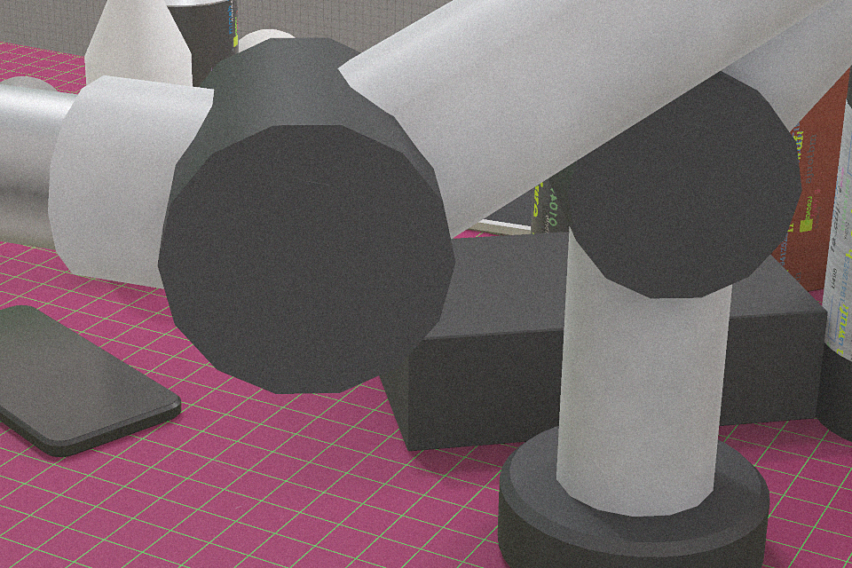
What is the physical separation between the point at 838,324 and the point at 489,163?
334 mm

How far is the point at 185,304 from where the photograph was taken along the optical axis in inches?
19.19

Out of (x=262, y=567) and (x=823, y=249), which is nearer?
(x=262, y=567)

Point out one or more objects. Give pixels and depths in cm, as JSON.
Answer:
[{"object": "phone", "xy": [71, 387], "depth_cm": 82.7}]

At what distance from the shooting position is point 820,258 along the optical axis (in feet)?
3.155

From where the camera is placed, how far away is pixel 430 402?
782mm

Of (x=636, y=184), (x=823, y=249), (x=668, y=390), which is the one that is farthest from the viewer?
(x=823, y=249)

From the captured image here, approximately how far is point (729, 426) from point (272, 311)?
1.255ft

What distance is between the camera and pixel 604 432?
0.663 meters

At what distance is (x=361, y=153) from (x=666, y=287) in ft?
0.600

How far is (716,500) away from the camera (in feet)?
2.249

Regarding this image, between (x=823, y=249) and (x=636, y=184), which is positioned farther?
(x=823, y=249)

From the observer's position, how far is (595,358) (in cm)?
65.5

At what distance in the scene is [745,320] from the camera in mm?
797

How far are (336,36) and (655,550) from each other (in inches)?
38.96

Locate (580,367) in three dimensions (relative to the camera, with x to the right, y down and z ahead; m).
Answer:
(0.060, 0.032, 0.663)

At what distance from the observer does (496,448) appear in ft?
2.606

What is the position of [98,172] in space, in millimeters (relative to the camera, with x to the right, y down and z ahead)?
(-97, -33, 510)
